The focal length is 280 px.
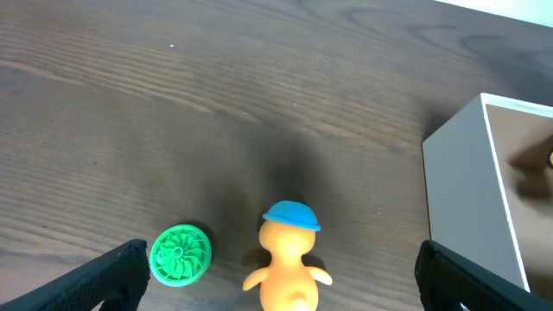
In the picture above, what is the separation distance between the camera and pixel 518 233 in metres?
0.316

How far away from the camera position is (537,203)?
1.102ft

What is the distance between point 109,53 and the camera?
0.364m

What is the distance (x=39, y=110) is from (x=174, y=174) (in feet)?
0.575

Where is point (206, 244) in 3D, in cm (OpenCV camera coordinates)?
(-6.5, 7.9, 25.1)

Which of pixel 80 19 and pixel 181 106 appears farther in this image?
pixel 80 19

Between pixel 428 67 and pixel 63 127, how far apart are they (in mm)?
494

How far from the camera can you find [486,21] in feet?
1.632

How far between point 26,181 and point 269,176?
245mm

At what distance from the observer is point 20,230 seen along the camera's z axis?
258mm

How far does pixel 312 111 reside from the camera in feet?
1.186

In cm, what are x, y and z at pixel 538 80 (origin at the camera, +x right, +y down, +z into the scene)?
(41.6, -12.1, 44.4)

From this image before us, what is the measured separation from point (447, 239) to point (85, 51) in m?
0.482

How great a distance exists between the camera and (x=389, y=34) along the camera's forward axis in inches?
17.65

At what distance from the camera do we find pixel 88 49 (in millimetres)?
363

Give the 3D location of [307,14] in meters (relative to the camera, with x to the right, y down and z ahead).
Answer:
(0.046, -0.227, 0.447)

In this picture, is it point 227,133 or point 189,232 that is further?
point 227,133

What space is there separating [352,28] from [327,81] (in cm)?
12.5

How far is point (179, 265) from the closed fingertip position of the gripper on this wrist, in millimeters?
176

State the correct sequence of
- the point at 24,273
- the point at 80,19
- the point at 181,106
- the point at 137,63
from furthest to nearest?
the point at 80,19
the point at 137,63
the point at 181,106
the point at 24,273

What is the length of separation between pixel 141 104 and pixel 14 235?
175 millimetres

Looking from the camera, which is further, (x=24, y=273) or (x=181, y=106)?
(x=181, y=106)

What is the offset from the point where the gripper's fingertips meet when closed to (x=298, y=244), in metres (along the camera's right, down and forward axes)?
(0.019, 0.044, 0.150)

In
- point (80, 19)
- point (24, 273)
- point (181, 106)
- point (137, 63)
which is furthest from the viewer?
point (80, 19)

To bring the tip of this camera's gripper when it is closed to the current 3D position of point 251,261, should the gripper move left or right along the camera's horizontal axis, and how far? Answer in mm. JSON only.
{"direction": "left", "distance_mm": 26}

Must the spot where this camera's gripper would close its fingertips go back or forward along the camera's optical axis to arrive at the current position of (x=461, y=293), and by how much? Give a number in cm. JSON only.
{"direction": "back", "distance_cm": 2.1}

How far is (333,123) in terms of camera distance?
35.8 cm
